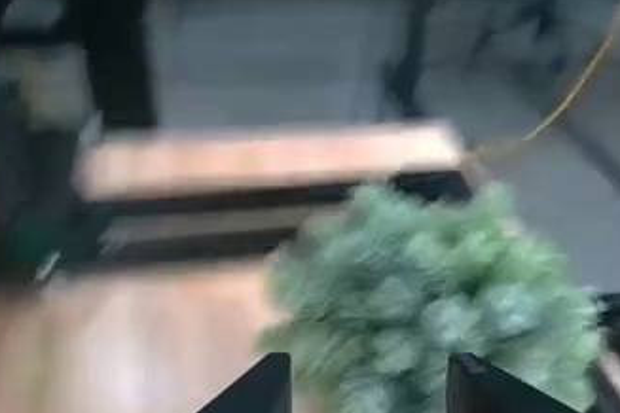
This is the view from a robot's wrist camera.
Q: Identify whether the green plant ball at (433, 328) is left or right of the gripper in the image.
A: Right
Q: Project the fingertip-to-green plant ball at (433, 328) vector onto the approach axis: how long is it? In millimetres, please. Roughly is fine. Don't use digits.
A: One hundred sixteen millimetres
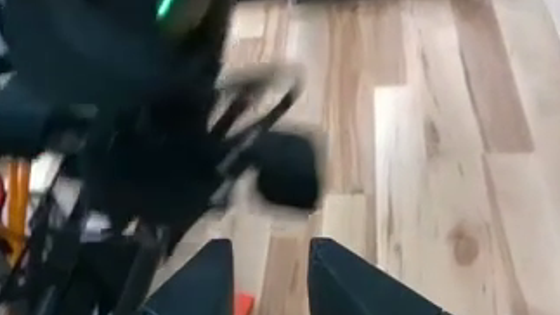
Q: Identify whether the orange pencil at (18, 194) is left or right of the gripper in the image.
A: Left
Q: Project the fingertip-to-orange pencil at (18, 194) vector onto the approach axis: how long is it? In millimetres, please. Roughly is fine. Don't use digits.
A: Two hundred eighty-eight millimetres
